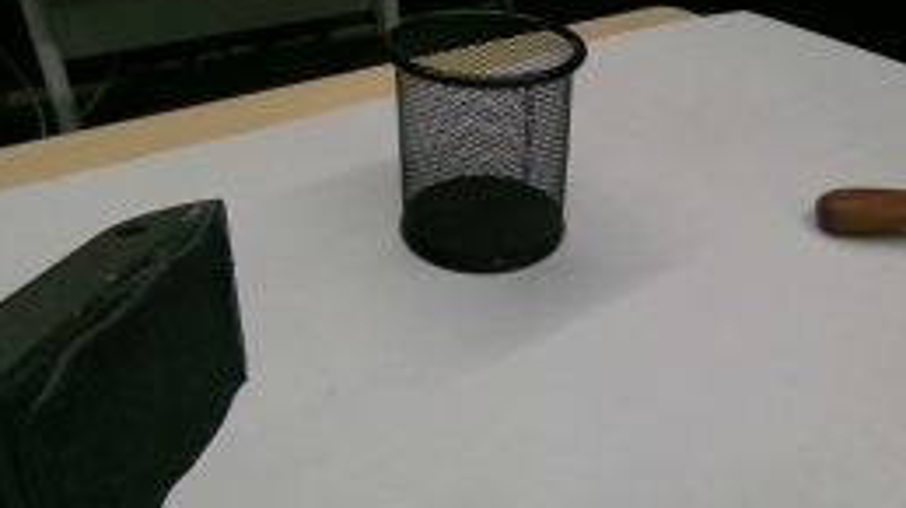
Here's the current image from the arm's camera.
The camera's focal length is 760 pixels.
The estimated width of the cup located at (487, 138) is 75 mm.
